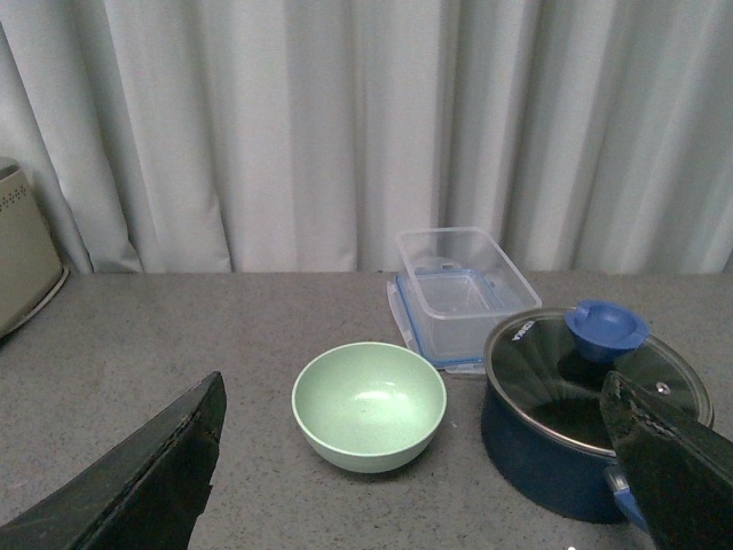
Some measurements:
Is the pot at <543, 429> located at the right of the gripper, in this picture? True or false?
True.
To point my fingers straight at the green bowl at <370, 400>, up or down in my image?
In the picture, down.
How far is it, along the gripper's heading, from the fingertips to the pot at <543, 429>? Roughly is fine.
15 cm from the fingertips.
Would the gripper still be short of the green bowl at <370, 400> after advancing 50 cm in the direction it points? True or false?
False.
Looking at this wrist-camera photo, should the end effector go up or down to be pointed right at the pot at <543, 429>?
Shift down.
